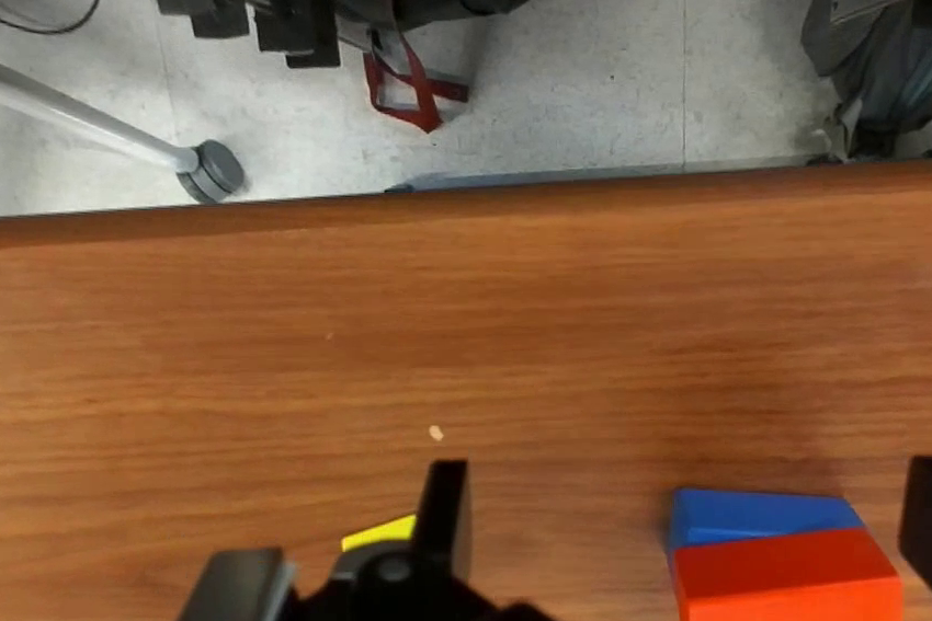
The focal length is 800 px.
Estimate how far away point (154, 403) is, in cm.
28.2
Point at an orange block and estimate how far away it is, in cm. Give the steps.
Position in the image: (793, 604)
Edges: (677, 600), (901, 593)
Size in pixels = sqrt((901 - 677)^2 + (600 - 593)^2) = 224 px
Physical size ≈ 6.4 cm
Depth = focal length * physical size / size in pixels = 800 * 6.4 / 224 = 22.9 cm
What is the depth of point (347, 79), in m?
0.996
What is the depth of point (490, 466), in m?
0.285
